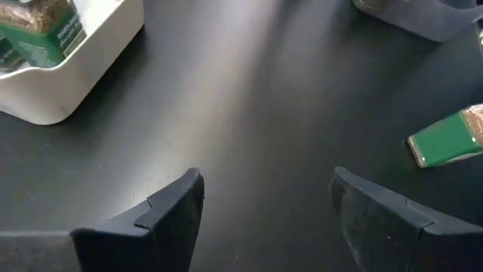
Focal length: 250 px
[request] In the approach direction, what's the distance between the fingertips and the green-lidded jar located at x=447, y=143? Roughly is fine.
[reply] I'd say 15 cm.
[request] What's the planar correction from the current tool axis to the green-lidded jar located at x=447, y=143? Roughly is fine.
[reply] Shift 21 cm right and 4 cm down.
